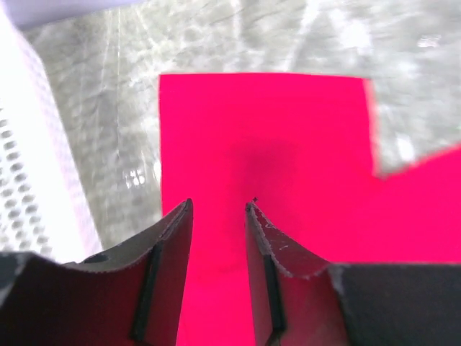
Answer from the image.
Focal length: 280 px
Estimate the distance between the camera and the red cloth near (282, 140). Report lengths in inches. 9.8
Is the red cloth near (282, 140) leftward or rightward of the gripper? right
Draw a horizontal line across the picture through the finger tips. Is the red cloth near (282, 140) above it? yes
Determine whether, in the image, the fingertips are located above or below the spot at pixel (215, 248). above
